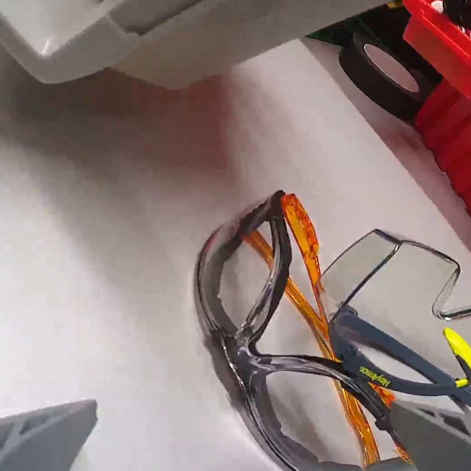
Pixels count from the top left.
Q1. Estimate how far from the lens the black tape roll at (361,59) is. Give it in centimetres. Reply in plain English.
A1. Its depth is about 43.0 centimeters.

